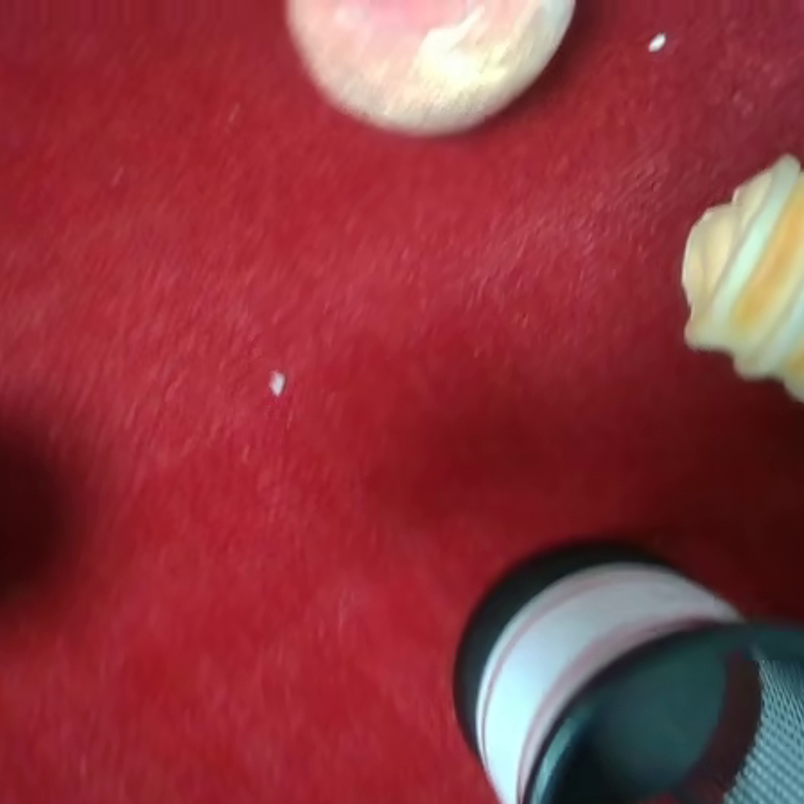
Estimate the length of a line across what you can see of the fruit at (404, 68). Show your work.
Actual size ~ 5.7 cm
Endpoints: (307, 68), (542, 68)
Size in the image = 542 - 307 = 235 px
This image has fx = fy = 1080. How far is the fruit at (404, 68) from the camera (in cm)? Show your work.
Depth = focal length * actual size / size in the image = 1080 * 5.7 / 235 = 26.2 cm
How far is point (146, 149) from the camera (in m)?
0.294
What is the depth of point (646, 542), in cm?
32.7
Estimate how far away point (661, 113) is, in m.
0.311
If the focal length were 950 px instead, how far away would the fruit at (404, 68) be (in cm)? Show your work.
Depth = focal length * actual size / size in the image = 950 * 5.7 / 235 = 23.0 cm
